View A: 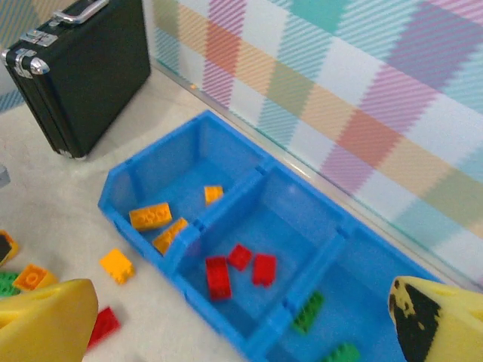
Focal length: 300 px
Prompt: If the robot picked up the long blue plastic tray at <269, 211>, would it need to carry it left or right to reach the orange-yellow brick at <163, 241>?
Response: left

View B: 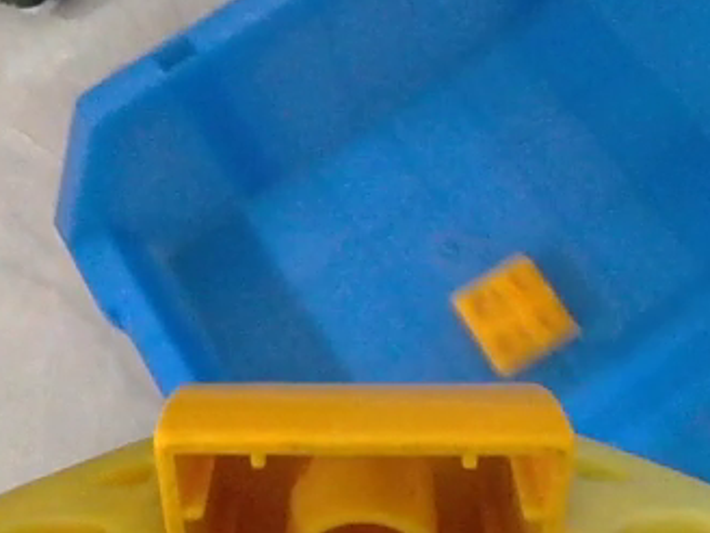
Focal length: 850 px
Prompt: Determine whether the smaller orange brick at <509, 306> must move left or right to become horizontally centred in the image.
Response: left

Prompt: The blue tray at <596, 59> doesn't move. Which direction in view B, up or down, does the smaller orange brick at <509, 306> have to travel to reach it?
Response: up

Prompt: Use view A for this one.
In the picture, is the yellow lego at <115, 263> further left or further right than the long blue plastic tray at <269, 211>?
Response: left

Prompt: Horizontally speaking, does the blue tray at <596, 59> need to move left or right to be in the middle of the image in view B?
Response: left

